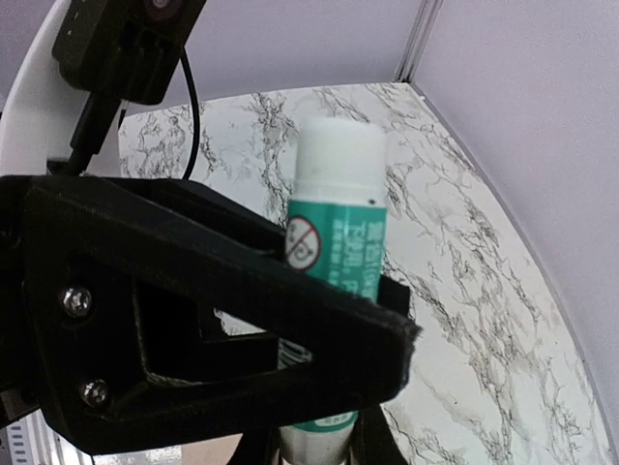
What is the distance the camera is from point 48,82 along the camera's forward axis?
71 millimetres

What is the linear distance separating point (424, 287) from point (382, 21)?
564 mm

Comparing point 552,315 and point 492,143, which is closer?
point 552,315

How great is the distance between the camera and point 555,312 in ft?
1.43

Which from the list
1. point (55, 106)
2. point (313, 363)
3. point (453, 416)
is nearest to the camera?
point (313, 363)

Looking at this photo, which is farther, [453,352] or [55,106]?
[453,352]

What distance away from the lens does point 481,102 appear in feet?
1.84

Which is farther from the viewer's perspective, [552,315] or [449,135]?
[449,135]

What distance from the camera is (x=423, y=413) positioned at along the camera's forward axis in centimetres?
34.3

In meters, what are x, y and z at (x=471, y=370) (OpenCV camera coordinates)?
(0.225, 0.185, 0.376)

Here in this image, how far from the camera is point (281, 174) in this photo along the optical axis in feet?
1.67

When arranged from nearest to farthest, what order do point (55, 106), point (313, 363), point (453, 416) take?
1. point (313, 363)
2. point (55, 106)
3. point (453, 416)

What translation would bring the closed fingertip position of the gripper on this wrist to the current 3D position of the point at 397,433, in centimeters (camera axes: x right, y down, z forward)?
(11.1, 18.4, 23.5)

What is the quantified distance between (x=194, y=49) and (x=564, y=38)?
639mm

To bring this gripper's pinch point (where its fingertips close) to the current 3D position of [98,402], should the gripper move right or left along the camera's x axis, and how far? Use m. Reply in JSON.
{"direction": "left", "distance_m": 0.045}

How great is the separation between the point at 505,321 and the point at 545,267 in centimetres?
15.7

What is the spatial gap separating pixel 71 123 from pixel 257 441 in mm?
101

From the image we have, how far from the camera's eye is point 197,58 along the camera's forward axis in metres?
0.56

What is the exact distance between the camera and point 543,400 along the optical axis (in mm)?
356

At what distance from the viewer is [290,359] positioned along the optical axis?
62 mm

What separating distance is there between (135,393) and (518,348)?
507mm

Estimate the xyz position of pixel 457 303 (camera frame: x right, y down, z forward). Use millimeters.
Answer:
(220, 103, 427)

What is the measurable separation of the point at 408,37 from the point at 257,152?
483mm

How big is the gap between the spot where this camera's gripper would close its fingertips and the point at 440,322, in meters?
0.37

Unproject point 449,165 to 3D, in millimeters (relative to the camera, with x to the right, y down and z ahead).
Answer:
(275, -121, 573)

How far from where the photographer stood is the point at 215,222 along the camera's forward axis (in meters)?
0.09

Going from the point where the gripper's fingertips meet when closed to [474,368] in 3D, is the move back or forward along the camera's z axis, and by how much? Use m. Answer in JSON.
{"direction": "forward", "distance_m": 0.284}
